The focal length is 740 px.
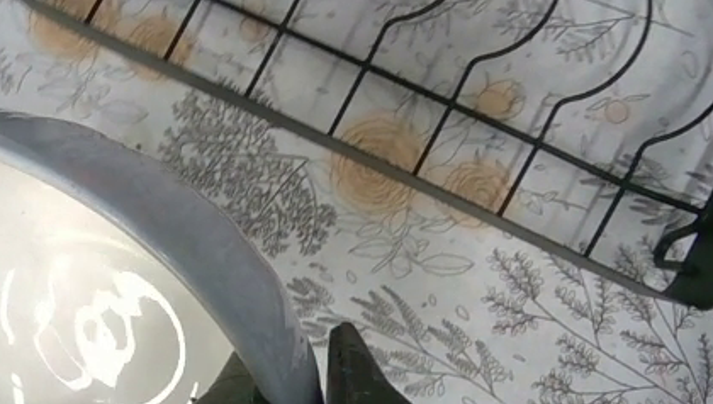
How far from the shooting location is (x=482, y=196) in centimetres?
30.5

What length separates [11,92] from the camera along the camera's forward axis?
0.314 meters

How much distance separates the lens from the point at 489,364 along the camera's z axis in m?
0.301

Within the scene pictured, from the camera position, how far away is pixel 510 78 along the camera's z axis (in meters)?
0.306

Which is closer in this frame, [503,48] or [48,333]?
[48,333]

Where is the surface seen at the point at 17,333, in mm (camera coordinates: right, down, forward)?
(-75, 29, 156)

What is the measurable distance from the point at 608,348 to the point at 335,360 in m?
0.212

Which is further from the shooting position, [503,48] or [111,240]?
[503,48]

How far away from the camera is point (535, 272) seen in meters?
0.302

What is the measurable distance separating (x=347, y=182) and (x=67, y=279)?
0.167m

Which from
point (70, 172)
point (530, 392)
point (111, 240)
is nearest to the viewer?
point (70, 172)

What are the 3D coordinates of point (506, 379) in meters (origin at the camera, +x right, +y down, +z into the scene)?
(0.061, 0.073, 0.301)

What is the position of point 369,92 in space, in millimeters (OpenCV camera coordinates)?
(5, -45, 308)

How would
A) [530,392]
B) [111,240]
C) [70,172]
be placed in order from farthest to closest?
[530,392] > [111,240] > [70,172]

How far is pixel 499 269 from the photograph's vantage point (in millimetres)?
303

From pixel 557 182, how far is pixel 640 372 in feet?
0.274

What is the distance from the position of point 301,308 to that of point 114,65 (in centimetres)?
13.1

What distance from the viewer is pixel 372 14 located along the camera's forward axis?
30.9 centimetres

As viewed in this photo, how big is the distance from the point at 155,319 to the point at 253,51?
0.181m

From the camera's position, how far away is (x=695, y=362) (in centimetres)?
29.8

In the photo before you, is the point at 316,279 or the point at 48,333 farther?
the point at 316,279

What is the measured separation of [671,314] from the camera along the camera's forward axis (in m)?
0.300

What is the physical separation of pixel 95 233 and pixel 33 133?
0.049 m
